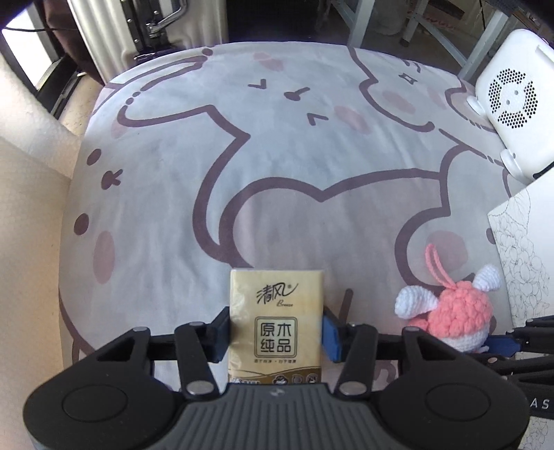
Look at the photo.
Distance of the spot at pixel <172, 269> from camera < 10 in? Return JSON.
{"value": true}
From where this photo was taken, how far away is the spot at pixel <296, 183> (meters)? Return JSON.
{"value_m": 0.222}
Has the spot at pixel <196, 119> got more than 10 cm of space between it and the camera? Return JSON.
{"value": true}
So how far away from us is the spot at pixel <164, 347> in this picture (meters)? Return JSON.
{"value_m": 0.091}
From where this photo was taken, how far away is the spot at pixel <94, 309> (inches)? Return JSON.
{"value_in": 7.3}
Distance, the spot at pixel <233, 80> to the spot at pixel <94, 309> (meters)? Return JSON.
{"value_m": 0.294}
